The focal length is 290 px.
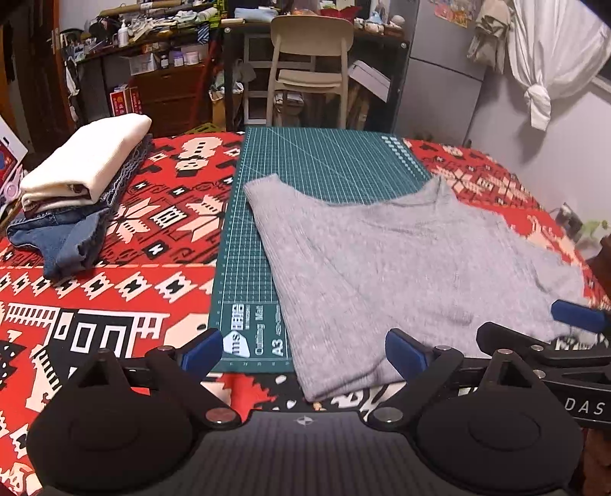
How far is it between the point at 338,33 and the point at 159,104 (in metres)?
1.171

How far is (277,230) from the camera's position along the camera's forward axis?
0.256 meters

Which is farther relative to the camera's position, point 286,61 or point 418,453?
point 286,61

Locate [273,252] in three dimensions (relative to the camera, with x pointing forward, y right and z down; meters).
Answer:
(0.243, -0.027, -0.012)

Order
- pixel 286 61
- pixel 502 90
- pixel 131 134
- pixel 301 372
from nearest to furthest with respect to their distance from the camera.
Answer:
1. pixel 301 372
2. pixel 131 134
3. pixel 502 90
4. pixel 286 61

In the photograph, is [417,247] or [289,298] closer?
[289,298]

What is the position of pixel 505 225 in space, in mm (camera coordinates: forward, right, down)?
(306, 264, -55)

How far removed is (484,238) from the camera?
0.977 ft

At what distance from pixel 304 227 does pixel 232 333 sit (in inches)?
4.56

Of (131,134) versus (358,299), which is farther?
(131,134)

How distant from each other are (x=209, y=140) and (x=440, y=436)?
1.666 feet

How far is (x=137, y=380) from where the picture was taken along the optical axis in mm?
81

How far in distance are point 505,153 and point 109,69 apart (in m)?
2.780

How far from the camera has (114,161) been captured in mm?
289

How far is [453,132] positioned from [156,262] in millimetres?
1815

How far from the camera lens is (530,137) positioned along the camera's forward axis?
988 mm

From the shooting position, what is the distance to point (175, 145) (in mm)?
424

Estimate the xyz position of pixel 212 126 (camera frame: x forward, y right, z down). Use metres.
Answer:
(1.488, -0.553, -0.836)

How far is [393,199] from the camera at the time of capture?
1.051 ft

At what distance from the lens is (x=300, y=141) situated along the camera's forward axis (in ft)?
1.468

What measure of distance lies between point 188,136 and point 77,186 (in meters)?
0.266

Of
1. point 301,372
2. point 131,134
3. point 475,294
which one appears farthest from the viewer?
point 131,134

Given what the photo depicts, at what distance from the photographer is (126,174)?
327mm
